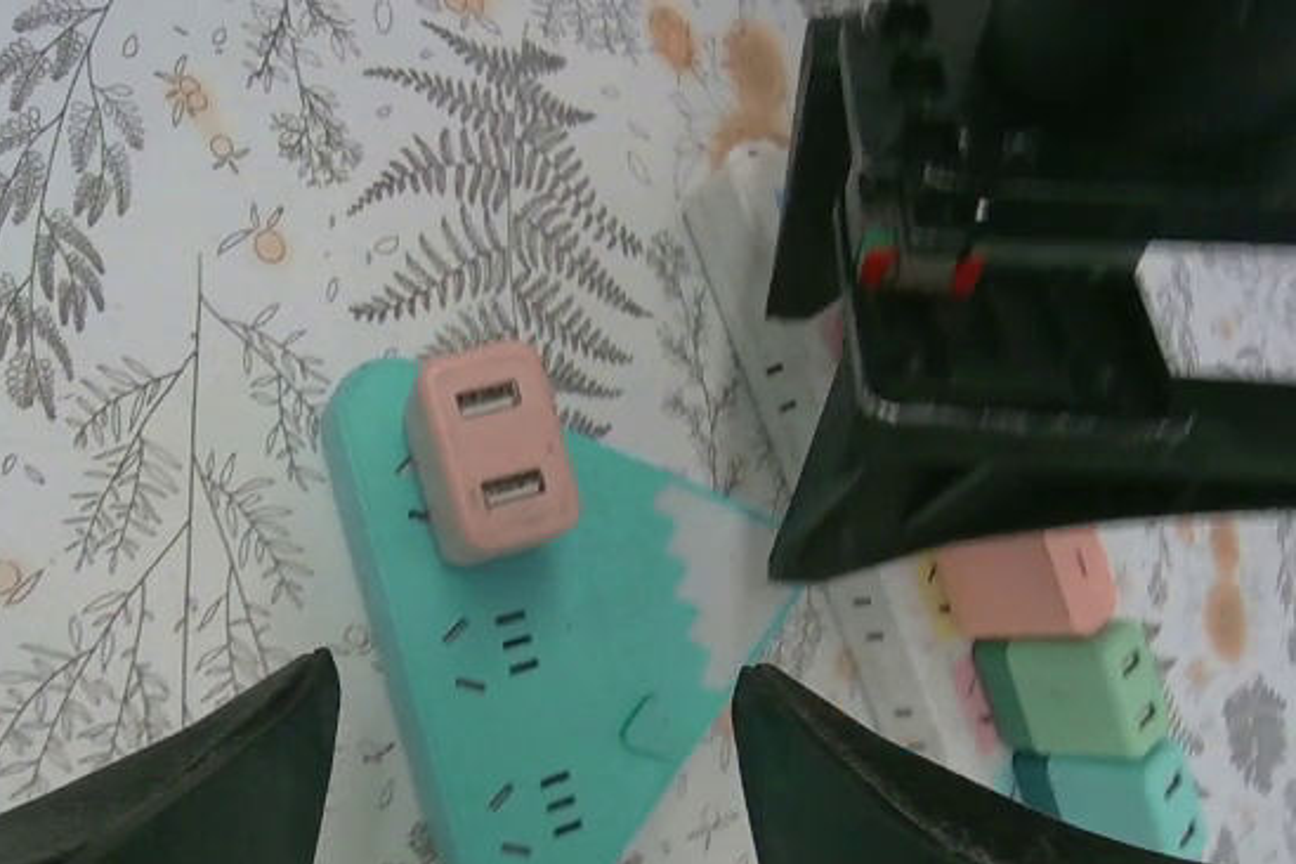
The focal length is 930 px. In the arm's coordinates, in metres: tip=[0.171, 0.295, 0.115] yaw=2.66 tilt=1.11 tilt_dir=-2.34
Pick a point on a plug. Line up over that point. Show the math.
Plug: pixel (485, 437)
Where the gripper would land: (332, 694)
Offset right in the picture ≈ 0.004 m
Offset up in the picture ≈ 0.048 m
Picture right, in the arm's axes = (cos(yaw), sin(yaw)) = (cos(2.66), sin(2.66)) = (-0.886, 0.463)
Picture up, in the arm's axes = (-sin(yaw), cos(yaw)) = (-0.463, -0.886)
Move = offset right × picture right + offset up × picture up = 0.004 × (-0.886, 0.463) + 0.048 × (-0.463, -0.886) = (-0.026, -0.041) m
Target = tip + move = (0.171, 0.295) + (-0.026, -0.041) = (0.145, 0.254) m
Distance to move = √((-0.026)² + (-0.041)²) = 0.049 m
Lined up before moving (within 0.02 m)? 0.049 ≥ 0.02, so no
